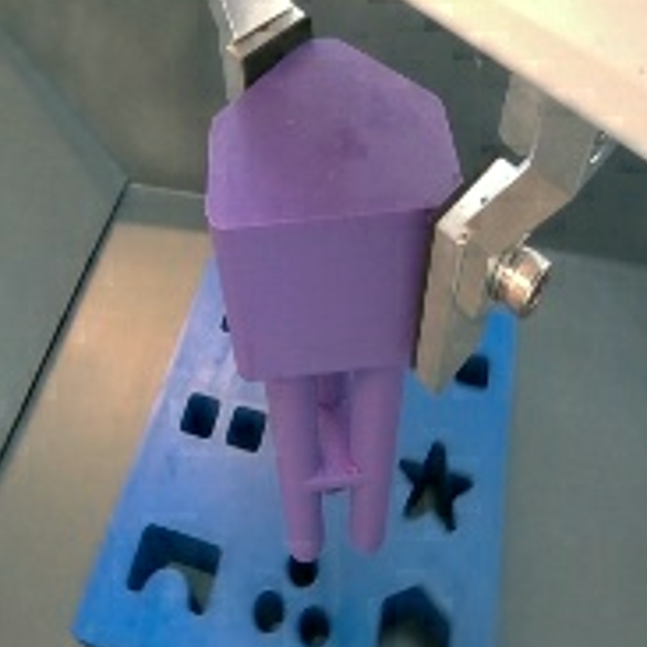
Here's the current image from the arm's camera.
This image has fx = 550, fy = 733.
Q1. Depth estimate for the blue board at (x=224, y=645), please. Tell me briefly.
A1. Its depth is about 294 millimeters.

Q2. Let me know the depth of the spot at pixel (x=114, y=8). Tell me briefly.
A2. Somewhere near 469 millimeters.

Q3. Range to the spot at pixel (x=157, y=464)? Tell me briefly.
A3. Approximately 347 millimeters.

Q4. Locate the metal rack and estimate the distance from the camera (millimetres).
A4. I can't answer that: there isn't a metal rack in the photo.

